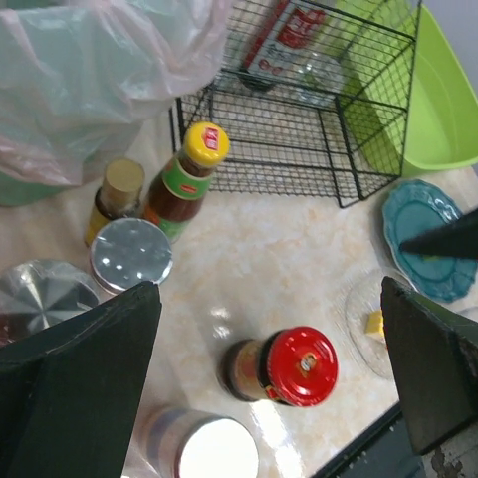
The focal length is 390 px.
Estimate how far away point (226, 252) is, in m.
0.478
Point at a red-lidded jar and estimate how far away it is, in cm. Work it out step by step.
Location: (291, 368)
Opposite edges: (279, 332), (279, 401)
Size in the image = 401 - 332 = 69 px
Real size ≈ 5.6 cm
Depth = focal length · real size / size in the image = 390 · 5.6 / 69 = 31.7 cm
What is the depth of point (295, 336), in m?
0.329
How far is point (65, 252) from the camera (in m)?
0.397
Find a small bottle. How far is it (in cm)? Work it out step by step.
Location: (118, 194)
Opposite edges: (95, 199), (137, 210)
Size in the image = √((137 - 95)² + (210 - 199)²) = 43 px
Real size ≈ 3.5 cm
Depth = focal length · real size / size in the image = 390 · 3.5 / 43 = 31.7 cm
